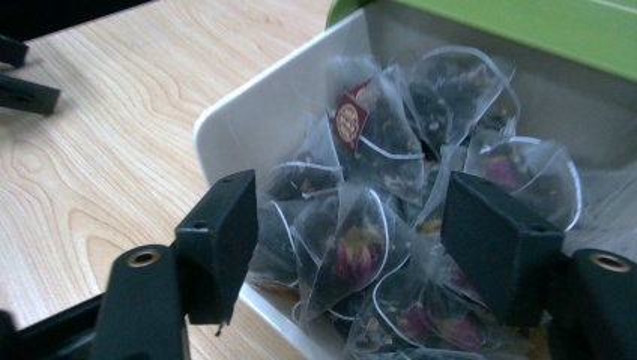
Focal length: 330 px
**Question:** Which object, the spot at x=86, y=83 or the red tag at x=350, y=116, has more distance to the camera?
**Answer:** spot at x=86, y=83

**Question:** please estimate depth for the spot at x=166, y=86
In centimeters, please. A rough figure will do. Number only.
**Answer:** 31

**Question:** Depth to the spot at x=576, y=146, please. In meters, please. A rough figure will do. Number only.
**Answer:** 0.14

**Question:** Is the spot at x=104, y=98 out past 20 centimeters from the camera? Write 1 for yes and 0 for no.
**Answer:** 1

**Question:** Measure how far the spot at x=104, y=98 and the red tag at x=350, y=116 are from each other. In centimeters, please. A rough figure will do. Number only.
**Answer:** 26

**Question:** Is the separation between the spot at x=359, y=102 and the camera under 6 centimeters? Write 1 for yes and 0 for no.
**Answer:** 0

